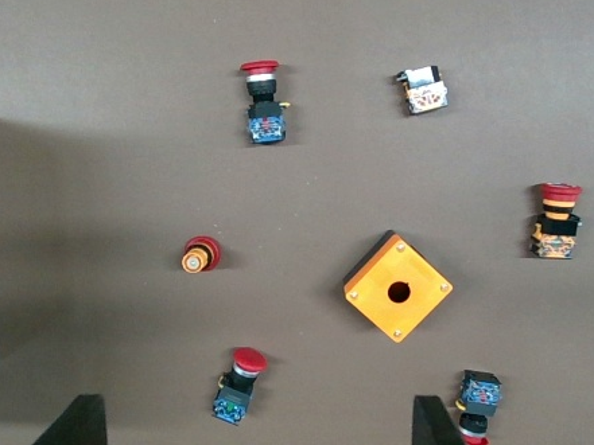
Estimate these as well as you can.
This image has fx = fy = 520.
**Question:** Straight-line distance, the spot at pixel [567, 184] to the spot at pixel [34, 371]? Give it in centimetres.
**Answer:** Approx. 62.0 centimetres.

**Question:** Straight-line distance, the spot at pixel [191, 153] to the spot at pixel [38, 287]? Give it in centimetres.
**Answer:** Approx. 22.9 centimetres.

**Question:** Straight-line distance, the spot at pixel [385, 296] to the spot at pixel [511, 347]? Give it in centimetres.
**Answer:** Approx. 17.9 centimetres.

